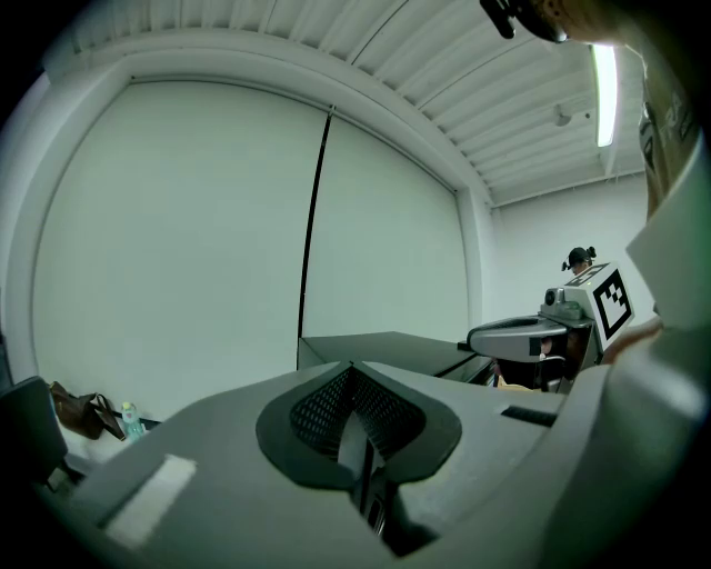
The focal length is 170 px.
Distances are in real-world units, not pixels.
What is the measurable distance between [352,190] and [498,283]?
2.28m

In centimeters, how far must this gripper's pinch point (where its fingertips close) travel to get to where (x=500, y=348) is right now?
14.3

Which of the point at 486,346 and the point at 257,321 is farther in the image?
the point at 257,321

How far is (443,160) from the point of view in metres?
1.41

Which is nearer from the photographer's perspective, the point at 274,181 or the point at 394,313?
the point at 274,181

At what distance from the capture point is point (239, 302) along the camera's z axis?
2.112 ft

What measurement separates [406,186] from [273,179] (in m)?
1.08

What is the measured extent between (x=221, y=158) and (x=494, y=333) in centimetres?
114.9

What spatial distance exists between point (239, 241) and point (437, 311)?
1514 millimetres

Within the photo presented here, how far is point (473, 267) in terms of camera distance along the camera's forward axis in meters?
1.63

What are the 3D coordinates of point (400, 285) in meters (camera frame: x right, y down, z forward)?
(0.333, 0.026, 1.173)

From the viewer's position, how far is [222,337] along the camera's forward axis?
59.2 centimetres

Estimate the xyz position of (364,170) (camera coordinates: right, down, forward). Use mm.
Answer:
(80, -810, 1093)

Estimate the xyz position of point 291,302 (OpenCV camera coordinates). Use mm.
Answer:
(-298, 103, 770)

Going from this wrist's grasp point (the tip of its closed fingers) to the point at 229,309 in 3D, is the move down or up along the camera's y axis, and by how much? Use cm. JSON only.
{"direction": "down", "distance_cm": 6.8}

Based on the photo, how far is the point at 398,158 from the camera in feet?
4.28

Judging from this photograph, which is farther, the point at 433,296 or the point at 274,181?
the point at 433,296

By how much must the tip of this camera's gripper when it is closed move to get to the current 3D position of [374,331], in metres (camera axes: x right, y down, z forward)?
(0.126, 0.269, 0.930)

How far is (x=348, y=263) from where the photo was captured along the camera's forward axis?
3.211 ft

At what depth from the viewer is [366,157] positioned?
1.11 m

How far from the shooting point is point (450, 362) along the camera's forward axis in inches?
10.65

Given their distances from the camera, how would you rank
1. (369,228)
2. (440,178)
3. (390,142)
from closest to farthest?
1. (369,228)
2. (390,142)
3. (440,178)

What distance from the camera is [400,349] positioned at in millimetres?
378

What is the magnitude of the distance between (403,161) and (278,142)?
1122 mm

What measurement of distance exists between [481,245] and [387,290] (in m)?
1.44

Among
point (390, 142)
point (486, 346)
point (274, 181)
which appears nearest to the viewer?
point (486, 346)

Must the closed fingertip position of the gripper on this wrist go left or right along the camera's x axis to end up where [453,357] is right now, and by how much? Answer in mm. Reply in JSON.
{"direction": "right", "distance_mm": 198}
